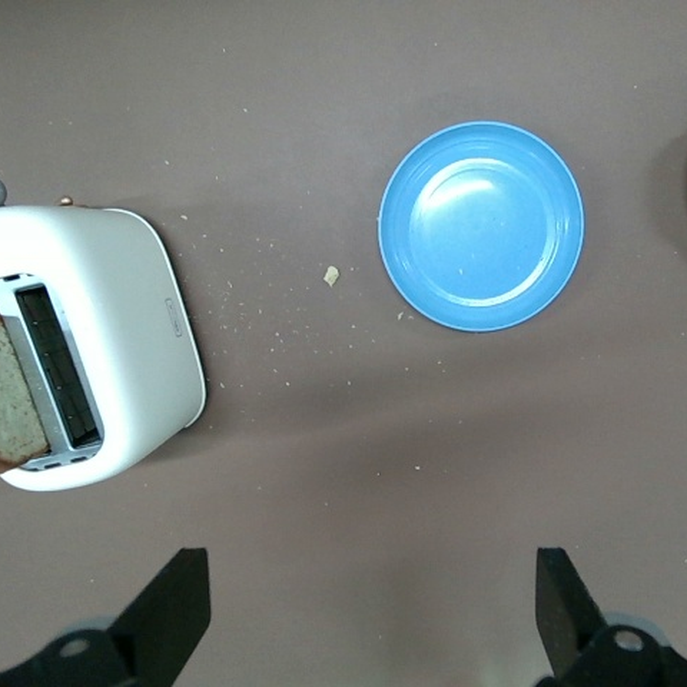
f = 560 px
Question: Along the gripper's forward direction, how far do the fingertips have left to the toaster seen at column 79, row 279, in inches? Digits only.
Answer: 10.1

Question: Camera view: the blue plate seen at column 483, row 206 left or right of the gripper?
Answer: right

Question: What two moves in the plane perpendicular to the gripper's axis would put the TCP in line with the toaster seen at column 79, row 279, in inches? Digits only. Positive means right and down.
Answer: [-9.3, -3.6]

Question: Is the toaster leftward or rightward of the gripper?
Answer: left

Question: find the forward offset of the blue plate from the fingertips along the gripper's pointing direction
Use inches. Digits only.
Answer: 15.7

